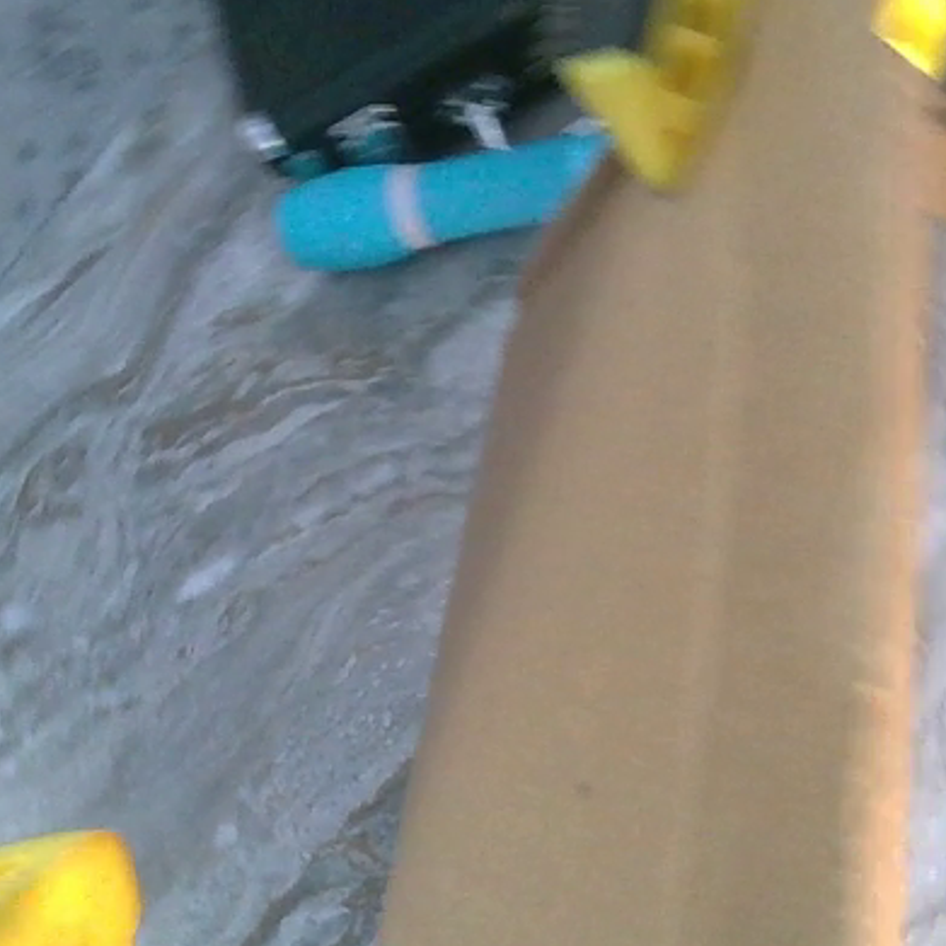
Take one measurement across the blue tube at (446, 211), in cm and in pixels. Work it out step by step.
Real size ≈ 3.4 cm
Edges: (438, 162), (451, 241)
Size in pixels = sqrt((451 - 438)^2 + (241 - 162)^2) = 80 px
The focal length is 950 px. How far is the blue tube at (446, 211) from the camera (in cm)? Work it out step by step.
Depth = focal length * real size / size in pixels = 950 * 3.4 / 80 = 40.4 cm
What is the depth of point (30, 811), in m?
0.416
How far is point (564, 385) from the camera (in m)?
0.257
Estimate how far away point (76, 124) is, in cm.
57.0
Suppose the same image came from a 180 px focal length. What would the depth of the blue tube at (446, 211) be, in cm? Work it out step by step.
Depth = focal length * real size / size in pixels = 180 * 3.4 / 80 = 7.7 cm
